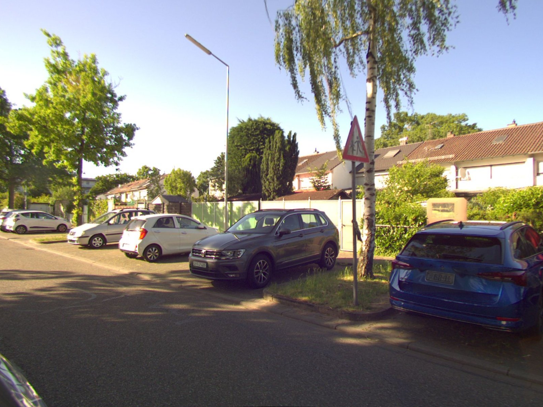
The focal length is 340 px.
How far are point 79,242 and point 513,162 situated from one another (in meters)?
26.9

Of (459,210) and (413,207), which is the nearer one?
(459,210)

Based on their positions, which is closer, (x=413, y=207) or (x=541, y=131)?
(x=413, y=207)

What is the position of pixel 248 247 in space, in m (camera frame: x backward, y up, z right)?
(-6.81, -0.86, -0.46)

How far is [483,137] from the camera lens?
27.5 meters

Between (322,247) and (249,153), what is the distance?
54.2 feet

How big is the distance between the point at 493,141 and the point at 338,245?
23402mm

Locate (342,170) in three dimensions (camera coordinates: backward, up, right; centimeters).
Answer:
(-3360, 325, 713)

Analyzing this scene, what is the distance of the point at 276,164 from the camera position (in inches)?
608

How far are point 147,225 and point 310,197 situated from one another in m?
6.46

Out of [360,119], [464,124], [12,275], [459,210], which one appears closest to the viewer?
[360,119]

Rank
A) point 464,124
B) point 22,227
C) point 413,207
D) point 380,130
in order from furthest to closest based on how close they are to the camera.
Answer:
1. point 380,130
2. point 464,124
3. point 22,227
4. point 413,207

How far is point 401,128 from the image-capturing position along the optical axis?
5077 cm

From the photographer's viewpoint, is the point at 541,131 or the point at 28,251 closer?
the point at 28,251

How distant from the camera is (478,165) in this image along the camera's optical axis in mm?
25265

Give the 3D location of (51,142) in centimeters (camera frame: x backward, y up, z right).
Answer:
(-1880, 325, -1209)

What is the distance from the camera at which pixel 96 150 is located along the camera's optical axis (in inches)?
754

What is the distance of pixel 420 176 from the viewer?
13.1 m

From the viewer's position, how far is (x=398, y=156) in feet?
106

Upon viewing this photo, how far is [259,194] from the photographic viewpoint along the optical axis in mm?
17335

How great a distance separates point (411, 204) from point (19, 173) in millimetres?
32249

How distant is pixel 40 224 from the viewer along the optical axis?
76.6ft

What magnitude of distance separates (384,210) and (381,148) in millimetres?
35350
